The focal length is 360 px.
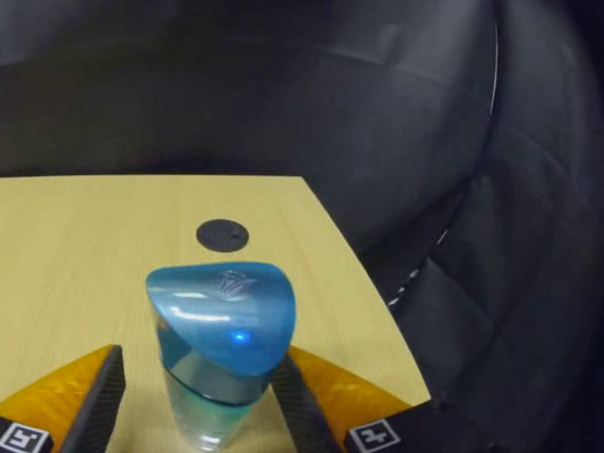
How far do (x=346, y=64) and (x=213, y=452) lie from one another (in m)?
0.567

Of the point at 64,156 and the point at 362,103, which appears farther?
the point at 362,103

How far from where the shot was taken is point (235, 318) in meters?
0.093

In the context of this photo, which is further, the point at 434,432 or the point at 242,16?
the point at 242,16

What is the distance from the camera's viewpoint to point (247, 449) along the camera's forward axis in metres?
0.194

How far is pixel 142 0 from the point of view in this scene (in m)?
0.353

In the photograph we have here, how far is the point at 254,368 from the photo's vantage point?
9.2cm

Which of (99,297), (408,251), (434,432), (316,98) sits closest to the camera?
(434,432)

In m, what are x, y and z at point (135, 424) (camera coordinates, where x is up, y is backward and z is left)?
(-0.153, -0.186, 0.100)

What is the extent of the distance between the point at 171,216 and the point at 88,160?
0.222m

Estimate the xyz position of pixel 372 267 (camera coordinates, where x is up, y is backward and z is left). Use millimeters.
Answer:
(-103, -819, -169)

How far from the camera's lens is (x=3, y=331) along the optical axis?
0.205 m

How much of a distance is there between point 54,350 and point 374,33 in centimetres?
62.2

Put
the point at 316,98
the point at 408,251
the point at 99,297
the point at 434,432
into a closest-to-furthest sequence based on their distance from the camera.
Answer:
the point at 434,432 → the point at 99,297 → the point at 316,98 → the point at 408,251

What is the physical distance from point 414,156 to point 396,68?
18.9 cm

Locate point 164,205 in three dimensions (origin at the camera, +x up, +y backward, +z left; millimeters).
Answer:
(31, -416, 167)

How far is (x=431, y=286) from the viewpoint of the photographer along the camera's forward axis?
31.94 inches

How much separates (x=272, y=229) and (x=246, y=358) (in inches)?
12.95

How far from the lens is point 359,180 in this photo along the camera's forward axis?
25.42 inches

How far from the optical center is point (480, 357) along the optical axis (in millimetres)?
693

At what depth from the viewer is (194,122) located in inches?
19.54

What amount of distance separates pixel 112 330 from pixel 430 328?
29.98 inches

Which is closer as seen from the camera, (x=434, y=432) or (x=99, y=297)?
(x=434, y=432)
